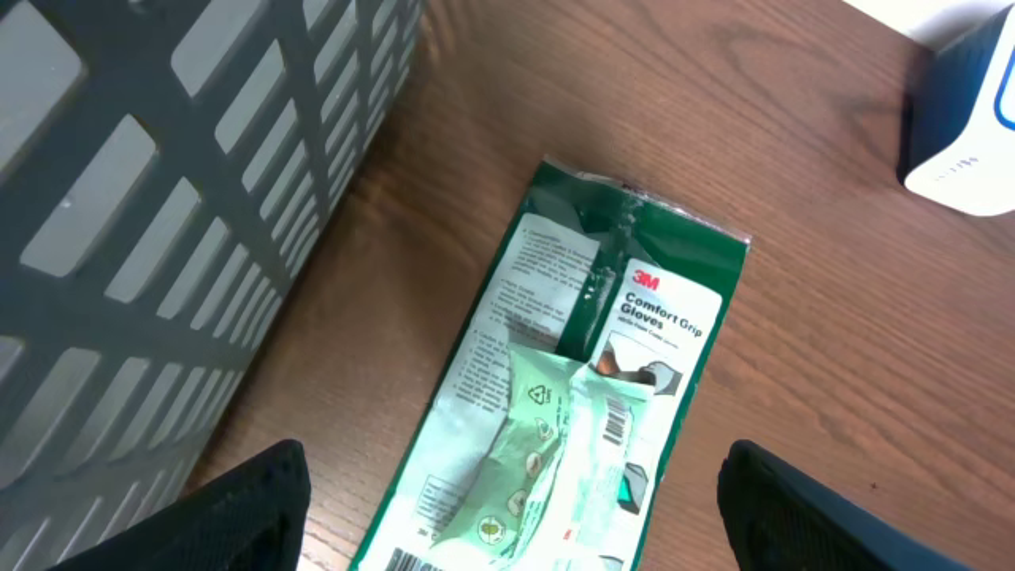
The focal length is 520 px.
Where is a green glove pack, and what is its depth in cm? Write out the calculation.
Pixel: (582, 346)
Endpoints: (450, 359), (670, 453)
Size in pixels = sqrt((670 - 450)^2 + (453 - 359)^2) = 239 px
Real size ≈ 13.3 cm
Depth = focal length * real size / size in pixels = 520 * 13.3 / 239 = 28.9 cm
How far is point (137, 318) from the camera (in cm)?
10.4
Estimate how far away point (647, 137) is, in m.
0.354
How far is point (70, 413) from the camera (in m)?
0.097
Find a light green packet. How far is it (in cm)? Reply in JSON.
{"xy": [530, 522], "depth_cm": 23.1}
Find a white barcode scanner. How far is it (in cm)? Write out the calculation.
Pixel: (960, 175)
Endpoints: (959, 38), (959, 210)
Size in pixels = 210 - 38 = 172 px
Real size ≈ 12.7 cm
Depth = focal length * real size / size in pixels = 520 * 12.7 / 172 = 38.4 cm
